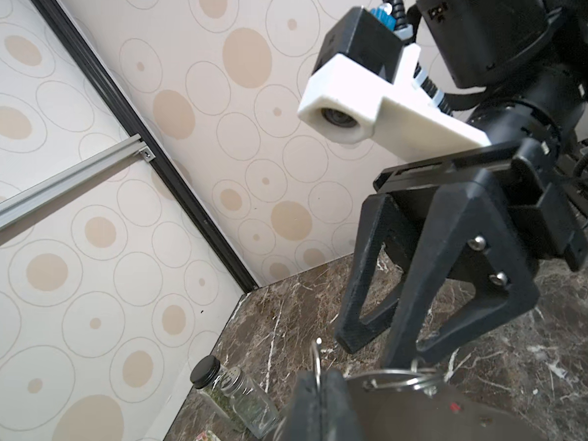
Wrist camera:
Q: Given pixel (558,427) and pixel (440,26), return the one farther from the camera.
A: Pixel (558,427).
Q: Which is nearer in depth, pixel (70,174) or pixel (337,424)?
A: Pixel (337,424).
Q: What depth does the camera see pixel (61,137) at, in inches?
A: 26.2 inches.
